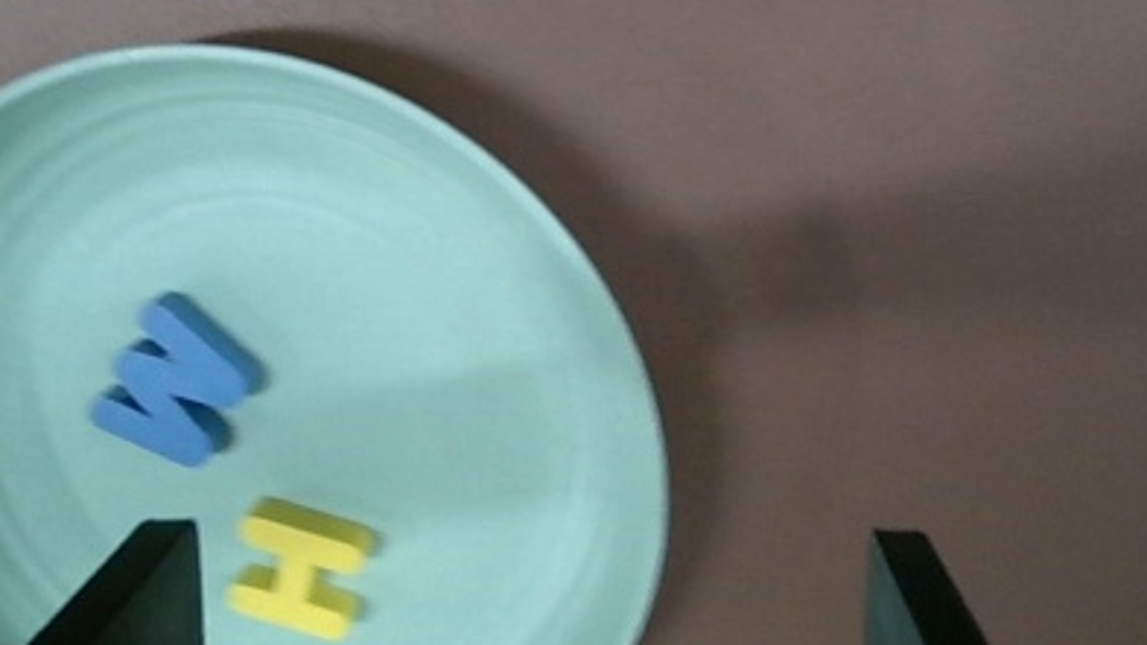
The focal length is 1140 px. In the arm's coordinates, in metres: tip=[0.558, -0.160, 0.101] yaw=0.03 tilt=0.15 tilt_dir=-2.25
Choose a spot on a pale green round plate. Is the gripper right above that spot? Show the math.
Pale green round plate: pixel (480, 290)
Going straight down, the gripper lands at: (600, 358)
Offset right in the image ~ -0.030 m
Offset up in the image ~ 0.012 m
Image right, in the arm's axes = (cos(yaw), sin(yaw)) = (cos(0.03), sin(0.03)) = (1.000, 0.030)
Image up, in the arm's axes = (-sin(yaw), cos(yaw)) = (-0.030, 1.000)
Move = offset right * image right + offset up * image up = -0.030 * (1.000, 0.030) + 0.012 * (-0.030, 1.000) = (-0.030, 0.011) m
New position = tip + move = (0.558, -0.160) + (-0.030, 0.011) = (0.528, -0.149) m
Distance to move = sqrt((-0.030)**2 + 0.011**2) = 0.032 m
Lined up (within 0.02 m)? 0.032 >= 0.02, so no
